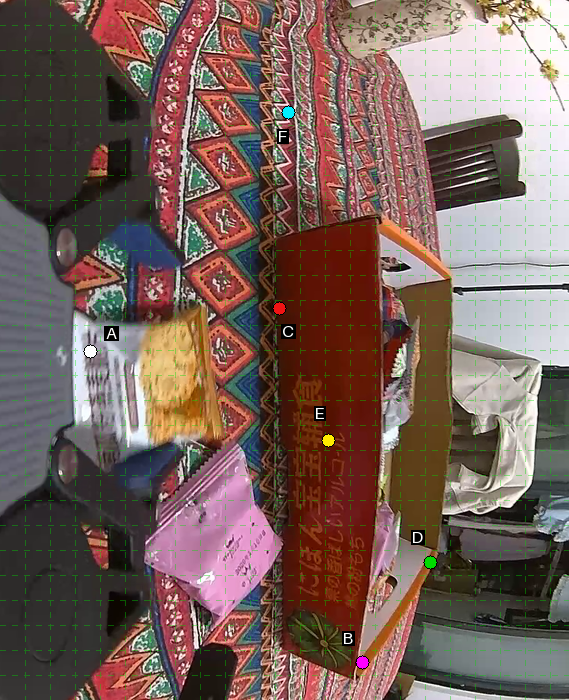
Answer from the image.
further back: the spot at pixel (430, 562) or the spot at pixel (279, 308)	the spot at pixel (430, 562)
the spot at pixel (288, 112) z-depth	24.7 centimetres
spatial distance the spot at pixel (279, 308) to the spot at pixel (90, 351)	13.2 centimetres
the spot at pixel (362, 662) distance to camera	21.5 centimetres
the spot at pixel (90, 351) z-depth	11.5 centimetres
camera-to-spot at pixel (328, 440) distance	20.8 centimetres
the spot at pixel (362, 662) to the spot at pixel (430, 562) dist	17.8 centimetres
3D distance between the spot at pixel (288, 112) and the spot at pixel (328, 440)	24.0 centimetres
